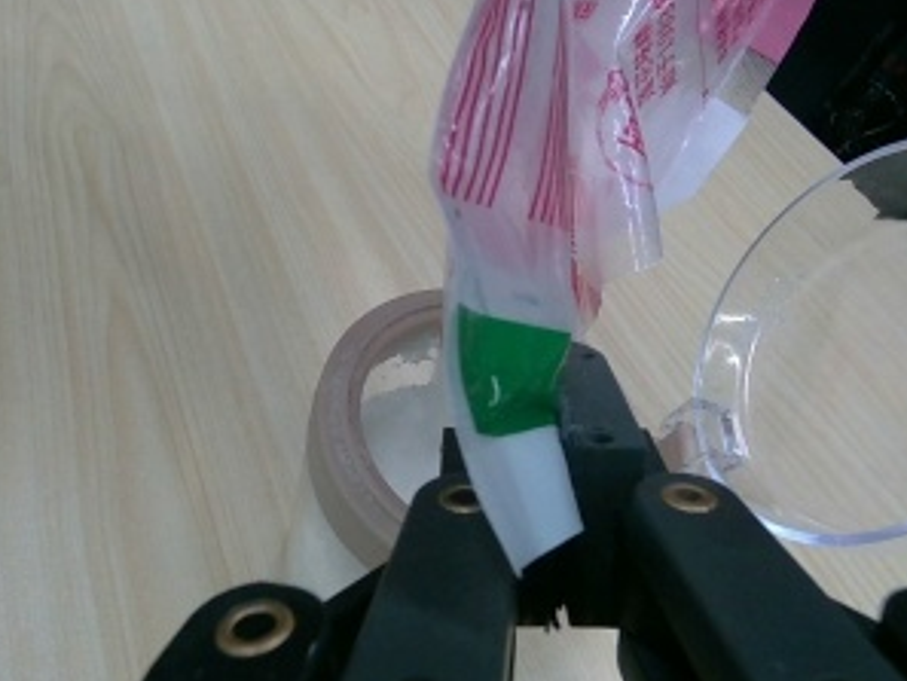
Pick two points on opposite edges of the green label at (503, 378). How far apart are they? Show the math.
True size: about 1.4 cm
Edges: (493, 435), (515, 321)
Apparent size = sqrt((515 - 493)^2 + (435 - 321)^2) = 116 px
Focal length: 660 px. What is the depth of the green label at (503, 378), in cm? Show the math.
Distance from the camera = focal length * true size / apparent size = 660 * 1.4 / 116 = 8.0 cm
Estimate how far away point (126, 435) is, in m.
0.221
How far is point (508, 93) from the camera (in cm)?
7.4
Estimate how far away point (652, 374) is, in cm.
31.4
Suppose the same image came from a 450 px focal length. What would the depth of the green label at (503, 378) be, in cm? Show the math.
Distance from the camera = focal length * true size / apparent size = 450 * 1.4 / 116 = 5.4 cm
